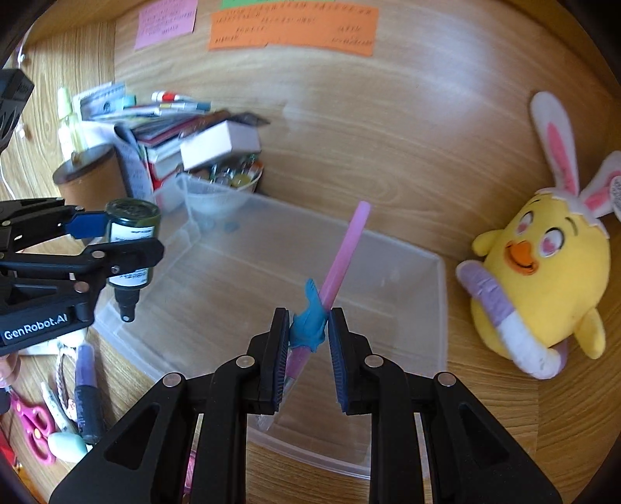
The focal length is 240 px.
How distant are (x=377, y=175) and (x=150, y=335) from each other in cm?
28.7

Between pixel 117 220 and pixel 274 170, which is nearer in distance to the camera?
pixel 117 220

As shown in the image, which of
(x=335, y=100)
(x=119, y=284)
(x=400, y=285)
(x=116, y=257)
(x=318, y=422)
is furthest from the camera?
(x=335, y=100)

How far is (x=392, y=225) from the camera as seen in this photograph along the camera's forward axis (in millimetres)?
292

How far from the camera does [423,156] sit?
0.224 m

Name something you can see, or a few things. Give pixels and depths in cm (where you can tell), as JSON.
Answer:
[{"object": "yellow chick toy", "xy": [542, 280]}, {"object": "light wood-grain desk", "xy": [501, 413]}, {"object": "purple tube", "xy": [85, 392]}, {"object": "pink pen", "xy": [341, 259], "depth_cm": 13.2}]

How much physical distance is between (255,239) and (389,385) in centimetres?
18.9

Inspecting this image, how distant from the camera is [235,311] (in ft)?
0.654

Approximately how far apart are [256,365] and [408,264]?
0.148 metres

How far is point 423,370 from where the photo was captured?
0.121 metres

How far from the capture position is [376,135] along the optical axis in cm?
23.0

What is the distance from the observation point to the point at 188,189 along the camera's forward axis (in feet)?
0.718

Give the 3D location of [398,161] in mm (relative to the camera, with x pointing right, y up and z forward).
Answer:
(104, 109, 239)

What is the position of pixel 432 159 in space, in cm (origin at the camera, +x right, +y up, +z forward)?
(14.0, 10.8, 22.2)

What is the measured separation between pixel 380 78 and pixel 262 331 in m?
0.269

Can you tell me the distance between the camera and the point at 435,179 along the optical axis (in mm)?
234

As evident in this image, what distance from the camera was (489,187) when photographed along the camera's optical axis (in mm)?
209

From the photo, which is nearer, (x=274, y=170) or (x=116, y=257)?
(x=116, y=257)
